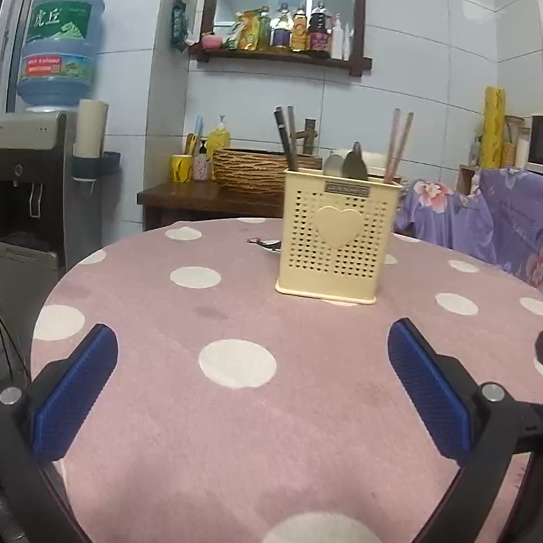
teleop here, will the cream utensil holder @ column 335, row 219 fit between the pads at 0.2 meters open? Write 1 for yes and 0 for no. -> 1
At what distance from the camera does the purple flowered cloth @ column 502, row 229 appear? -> 959 millimeters
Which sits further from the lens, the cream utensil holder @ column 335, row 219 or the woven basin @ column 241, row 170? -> The woven basin
